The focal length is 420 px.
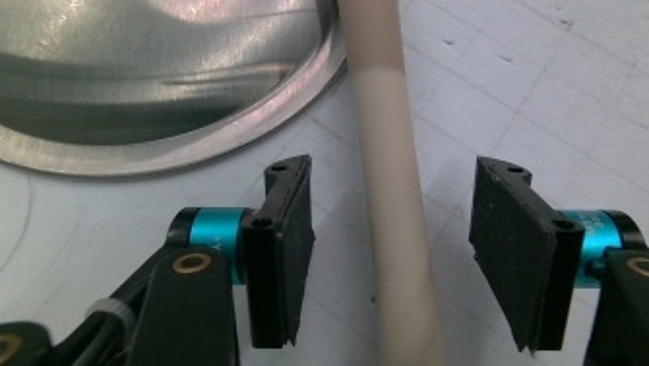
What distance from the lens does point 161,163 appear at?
115mm

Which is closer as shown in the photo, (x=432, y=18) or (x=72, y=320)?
(x=72, y=320)

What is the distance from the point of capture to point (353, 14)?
11.2 centimetres

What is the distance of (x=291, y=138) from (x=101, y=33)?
6.4 centimetres

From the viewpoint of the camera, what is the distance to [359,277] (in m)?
0.11

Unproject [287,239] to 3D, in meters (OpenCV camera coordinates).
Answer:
(-0.006, 0.010, 0.073)

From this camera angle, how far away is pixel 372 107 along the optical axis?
4.02 inches

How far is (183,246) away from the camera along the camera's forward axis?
0.07 m

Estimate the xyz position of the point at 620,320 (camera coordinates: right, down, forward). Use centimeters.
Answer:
(4.4, 2.0, 5.9)

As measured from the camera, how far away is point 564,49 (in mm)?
132

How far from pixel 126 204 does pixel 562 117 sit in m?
0.13

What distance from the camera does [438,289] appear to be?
106mm

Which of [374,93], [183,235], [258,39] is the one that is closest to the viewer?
[183,235]

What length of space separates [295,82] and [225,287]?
75 mm

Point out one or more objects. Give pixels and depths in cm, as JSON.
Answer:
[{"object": "spoon handle", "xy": [398, 229], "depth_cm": 9.3}]

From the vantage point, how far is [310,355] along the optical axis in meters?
0.10

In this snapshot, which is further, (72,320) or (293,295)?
(72,320)

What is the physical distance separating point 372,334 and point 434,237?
0.097 ft
